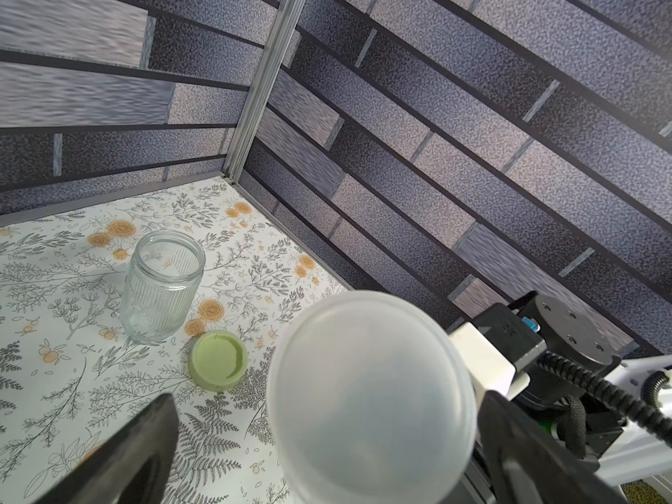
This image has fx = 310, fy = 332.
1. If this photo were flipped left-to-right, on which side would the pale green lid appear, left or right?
Right.
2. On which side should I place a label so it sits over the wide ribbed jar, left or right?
Left.
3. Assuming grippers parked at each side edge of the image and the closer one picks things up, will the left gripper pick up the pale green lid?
Yes.
